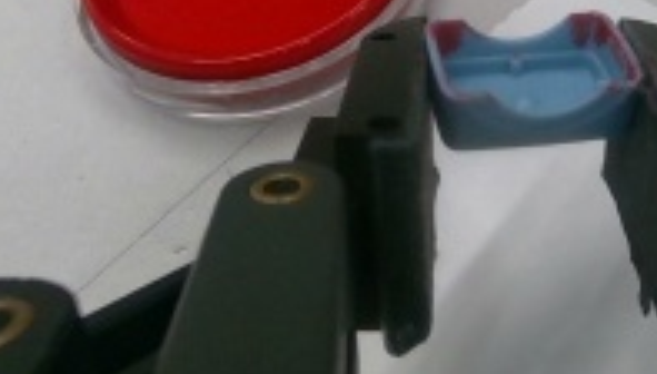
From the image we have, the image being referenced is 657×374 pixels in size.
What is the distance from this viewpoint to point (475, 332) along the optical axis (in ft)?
0.41

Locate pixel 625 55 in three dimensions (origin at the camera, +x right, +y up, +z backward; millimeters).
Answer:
(33, 15, -77)

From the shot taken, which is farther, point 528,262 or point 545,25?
point 545,25

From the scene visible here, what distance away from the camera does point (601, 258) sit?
0.13m

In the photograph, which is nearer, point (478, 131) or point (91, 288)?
point (478, 131)

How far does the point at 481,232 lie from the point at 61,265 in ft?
0.27

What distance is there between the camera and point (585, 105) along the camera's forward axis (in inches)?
3.04

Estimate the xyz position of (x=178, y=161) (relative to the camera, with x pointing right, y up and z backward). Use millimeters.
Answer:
(-30, 5, -159)

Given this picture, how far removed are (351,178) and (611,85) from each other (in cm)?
3.0

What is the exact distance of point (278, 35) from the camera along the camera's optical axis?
154 millimetres

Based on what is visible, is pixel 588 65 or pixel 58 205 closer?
pixel 588 65

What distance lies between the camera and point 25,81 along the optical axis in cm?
18.0

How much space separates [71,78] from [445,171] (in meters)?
0.09

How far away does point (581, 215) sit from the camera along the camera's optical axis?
0.429ft

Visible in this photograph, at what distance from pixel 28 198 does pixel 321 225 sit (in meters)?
0.11

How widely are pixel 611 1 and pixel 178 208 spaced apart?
0.10m

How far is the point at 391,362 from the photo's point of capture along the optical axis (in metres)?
0.13

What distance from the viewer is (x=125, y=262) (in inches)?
5.88

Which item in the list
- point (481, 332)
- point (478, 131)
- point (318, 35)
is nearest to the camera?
point (478, 131)

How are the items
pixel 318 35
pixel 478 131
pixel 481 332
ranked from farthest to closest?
1. pixel 318 35
2. pixel 481 332
3. pixel 478 131

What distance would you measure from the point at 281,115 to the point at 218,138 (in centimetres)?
1.4

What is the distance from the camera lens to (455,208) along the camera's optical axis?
138mm

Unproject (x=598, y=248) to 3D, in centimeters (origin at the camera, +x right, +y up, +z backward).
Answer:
(4.9, -1.2, -12.7)
